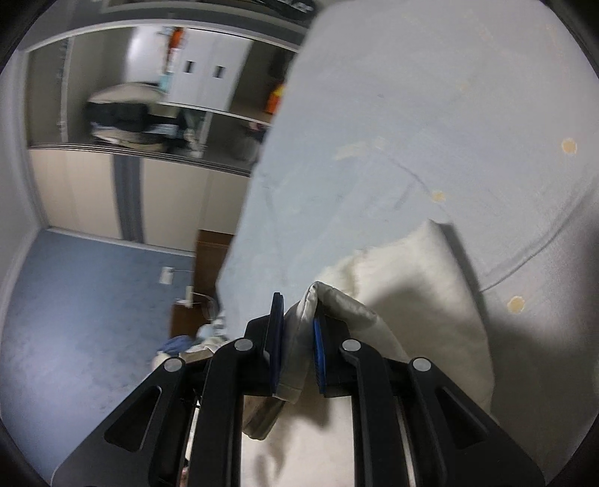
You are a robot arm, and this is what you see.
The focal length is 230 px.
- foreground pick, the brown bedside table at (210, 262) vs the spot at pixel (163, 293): brown bedside table at (210, 262)
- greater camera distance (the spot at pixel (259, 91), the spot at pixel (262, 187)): spot at pixel (259, 91)
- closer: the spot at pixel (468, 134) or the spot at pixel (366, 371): spot at pixel (366, 371)
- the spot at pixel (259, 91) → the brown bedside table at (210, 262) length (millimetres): 1240
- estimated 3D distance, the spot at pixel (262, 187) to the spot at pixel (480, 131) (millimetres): 666
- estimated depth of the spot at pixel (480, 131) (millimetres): 115
